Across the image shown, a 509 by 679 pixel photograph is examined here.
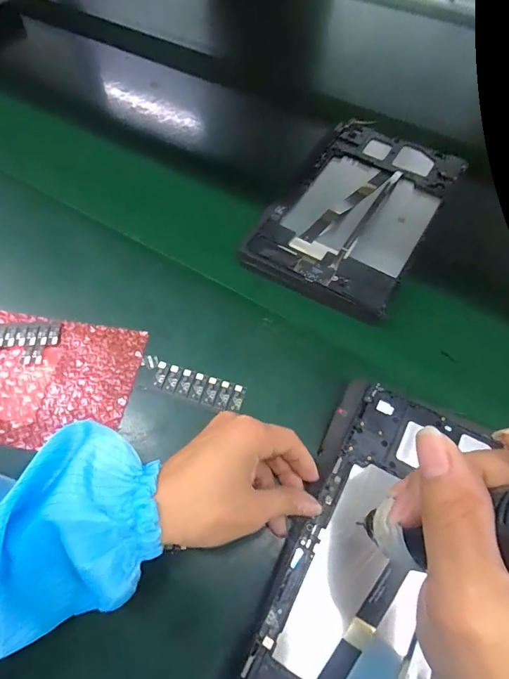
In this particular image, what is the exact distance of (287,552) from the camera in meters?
0.277

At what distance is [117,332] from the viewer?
371 mm

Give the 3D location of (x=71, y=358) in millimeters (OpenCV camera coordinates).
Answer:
(-166, 17, 362)

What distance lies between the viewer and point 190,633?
27.9 centimetres

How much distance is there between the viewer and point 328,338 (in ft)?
1.186

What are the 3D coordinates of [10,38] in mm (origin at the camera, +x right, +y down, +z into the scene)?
(-402, -497, 660)

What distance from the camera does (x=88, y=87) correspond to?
75.3 cm

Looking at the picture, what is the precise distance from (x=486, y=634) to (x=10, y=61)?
94.4cm

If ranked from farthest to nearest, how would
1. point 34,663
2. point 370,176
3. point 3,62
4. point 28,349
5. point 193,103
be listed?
point 3,62 > point 193,103 > point 370,176 > point 28,349 > point 34,663

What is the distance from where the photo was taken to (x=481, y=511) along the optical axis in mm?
129

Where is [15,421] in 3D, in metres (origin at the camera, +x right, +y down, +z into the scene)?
(-0.200, 0.069, 0.336)

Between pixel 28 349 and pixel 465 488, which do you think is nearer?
pixel 465 488

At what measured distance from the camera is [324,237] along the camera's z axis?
1.340 ft

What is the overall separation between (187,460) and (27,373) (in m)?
0.200

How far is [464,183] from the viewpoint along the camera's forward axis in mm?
448

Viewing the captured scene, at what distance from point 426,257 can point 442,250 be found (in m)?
0.026

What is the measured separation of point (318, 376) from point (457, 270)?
19.8cm

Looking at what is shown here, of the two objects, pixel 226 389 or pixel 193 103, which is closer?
pixel 226 389

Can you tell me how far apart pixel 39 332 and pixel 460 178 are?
471 mm

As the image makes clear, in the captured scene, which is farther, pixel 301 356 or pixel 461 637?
pixel 301 356

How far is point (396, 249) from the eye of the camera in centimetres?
39.4

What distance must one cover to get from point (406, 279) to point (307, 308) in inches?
3.86

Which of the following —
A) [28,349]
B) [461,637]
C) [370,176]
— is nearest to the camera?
[461,637]
